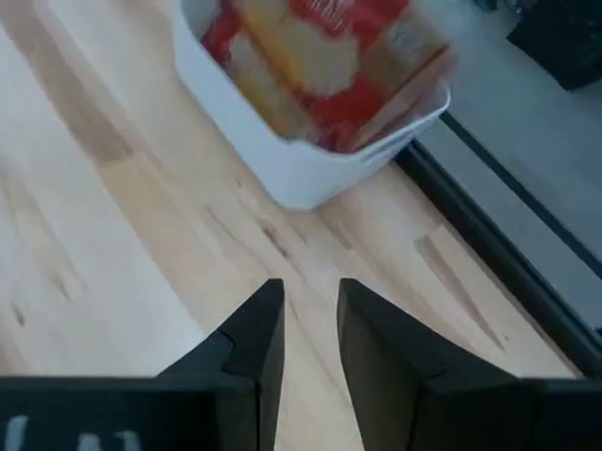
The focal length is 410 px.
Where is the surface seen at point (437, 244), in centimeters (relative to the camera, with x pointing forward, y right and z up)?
(32.3, 10.5, -1.5)

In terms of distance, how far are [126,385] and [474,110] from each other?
6.461ft

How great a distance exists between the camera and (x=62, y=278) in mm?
232

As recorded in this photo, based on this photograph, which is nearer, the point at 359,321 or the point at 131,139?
the point at 359,321

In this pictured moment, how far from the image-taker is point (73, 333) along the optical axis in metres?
0.220

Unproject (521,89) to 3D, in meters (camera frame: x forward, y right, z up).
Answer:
(1.966, 1.027, 0.638)

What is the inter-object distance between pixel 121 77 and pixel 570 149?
2.016 meters

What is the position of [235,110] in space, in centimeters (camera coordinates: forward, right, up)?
(28.5, -4.7, 8.1)

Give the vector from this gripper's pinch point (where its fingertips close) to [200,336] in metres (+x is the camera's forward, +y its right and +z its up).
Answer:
(0.130, -0.064, -0.048)

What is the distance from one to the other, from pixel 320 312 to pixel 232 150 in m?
0.141

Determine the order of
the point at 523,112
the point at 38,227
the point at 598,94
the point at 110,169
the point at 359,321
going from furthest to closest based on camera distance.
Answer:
the point at 598,94 > the point at 523,112 > the point at 110,169 > the point at 38,227 > the point at 359,321

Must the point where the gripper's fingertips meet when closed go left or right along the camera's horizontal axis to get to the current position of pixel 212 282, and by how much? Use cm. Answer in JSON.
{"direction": "left", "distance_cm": 6.0}

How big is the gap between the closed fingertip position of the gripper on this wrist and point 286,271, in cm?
16.8

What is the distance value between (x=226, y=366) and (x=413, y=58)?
0.270m

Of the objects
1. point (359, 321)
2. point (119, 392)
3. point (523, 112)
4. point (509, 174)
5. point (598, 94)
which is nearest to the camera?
point (119, 392)

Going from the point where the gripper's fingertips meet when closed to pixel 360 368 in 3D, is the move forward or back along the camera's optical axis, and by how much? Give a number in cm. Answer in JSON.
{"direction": "back", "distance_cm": 2.0}

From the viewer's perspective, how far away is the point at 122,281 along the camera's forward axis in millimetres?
242

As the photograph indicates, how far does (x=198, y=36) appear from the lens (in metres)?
0.328

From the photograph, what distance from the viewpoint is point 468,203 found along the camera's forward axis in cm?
35.1

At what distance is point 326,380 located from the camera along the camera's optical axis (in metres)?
0.248

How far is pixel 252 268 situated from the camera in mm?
270

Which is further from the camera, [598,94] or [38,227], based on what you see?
[598,94]

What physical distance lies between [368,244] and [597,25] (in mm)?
2334

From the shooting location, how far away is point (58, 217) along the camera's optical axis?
0.249 m

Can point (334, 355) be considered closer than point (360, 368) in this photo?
No

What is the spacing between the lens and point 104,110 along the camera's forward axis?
297 mm

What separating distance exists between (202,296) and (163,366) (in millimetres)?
47
